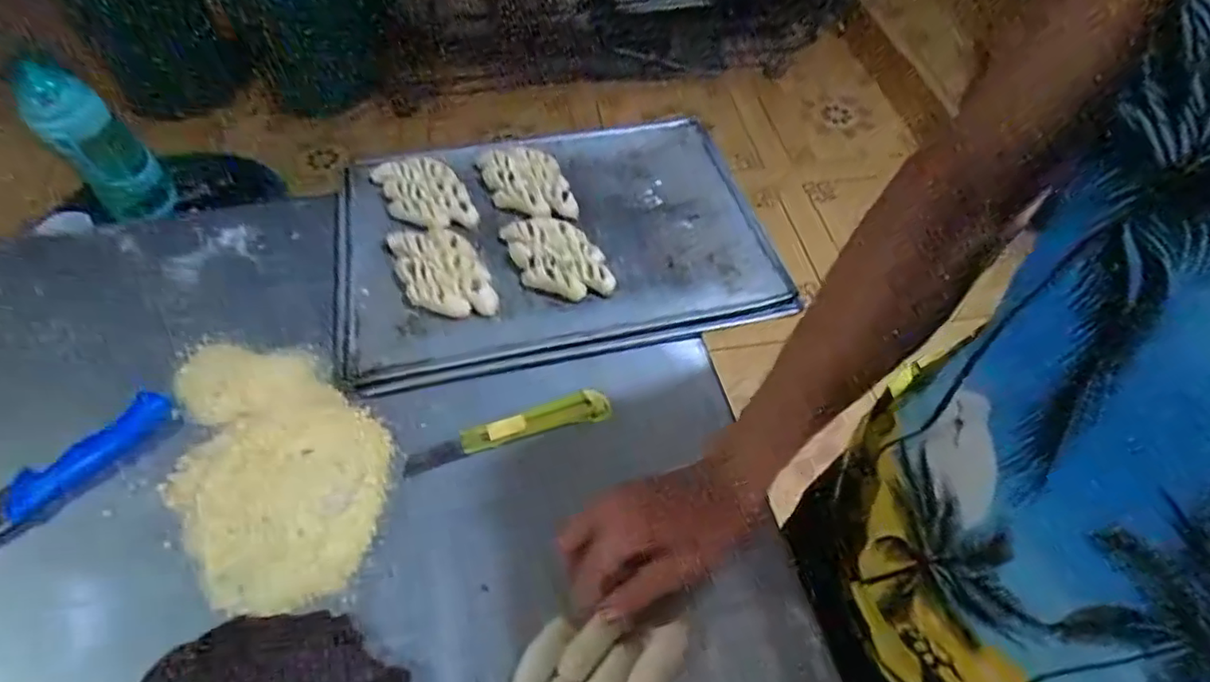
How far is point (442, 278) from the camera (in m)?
0.63
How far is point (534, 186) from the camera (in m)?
0.72
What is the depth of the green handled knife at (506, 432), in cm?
56.7
